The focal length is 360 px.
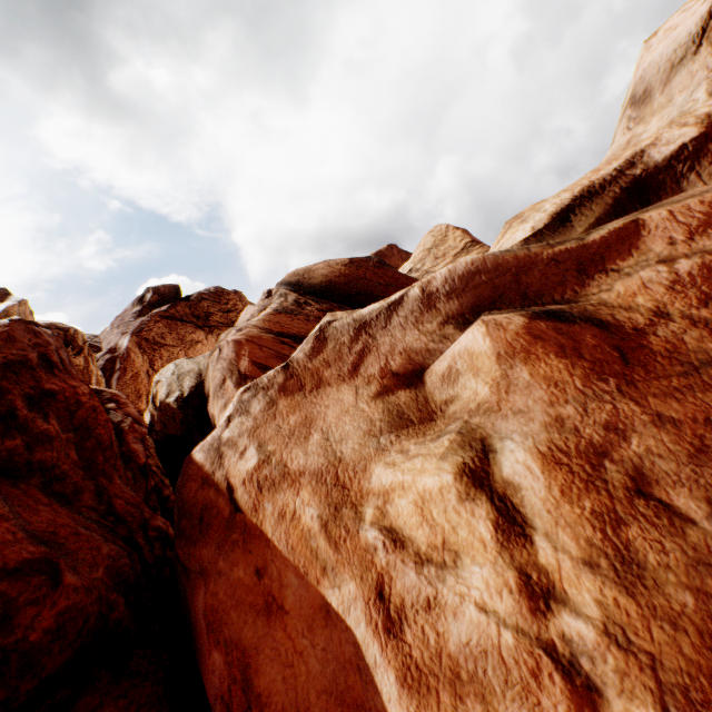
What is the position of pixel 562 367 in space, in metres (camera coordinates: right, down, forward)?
(2.05, 0.12, 3.54)

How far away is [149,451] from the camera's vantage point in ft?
36.8

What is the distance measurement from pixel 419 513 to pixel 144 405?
3228 centimetres

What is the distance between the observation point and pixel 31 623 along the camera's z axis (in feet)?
10.4

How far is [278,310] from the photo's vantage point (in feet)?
38.7

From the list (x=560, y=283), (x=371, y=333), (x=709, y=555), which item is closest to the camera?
(x=709, y=555)

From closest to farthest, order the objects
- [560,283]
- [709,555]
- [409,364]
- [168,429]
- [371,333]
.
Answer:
[709,555] → [560,283] → [409,364] → [371,333] → [168,429]

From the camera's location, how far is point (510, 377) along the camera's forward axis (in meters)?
3.69

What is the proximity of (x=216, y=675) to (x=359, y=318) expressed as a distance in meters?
4.66

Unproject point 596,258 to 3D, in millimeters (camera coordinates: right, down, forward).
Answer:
(2652, -1072, 3920)

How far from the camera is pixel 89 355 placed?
1575 cm

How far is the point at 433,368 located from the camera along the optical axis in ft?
15.4

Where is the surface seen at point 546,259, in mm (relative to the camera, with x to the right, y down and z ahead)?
(2263, -1141, 4223)

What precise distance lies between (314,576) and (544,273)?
14.2ft

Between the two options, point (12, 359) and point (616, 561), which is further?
point (12, 359)

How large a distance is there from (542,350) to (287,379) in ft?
12.5

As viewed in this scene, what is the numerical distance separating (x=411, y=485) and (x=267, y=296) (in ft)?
50.3

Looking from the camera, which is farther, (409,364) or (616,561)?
(409,364)

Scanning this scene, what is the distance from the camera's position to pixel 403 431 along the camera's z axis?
4.61 m

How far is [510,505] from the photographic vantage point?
10.7ft

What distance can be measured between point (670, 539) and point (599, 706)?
1.27 m

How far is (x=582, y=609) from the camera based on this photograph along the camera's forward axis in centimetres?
268

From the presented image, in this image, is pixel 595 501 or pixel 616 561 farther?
pixel 595 501
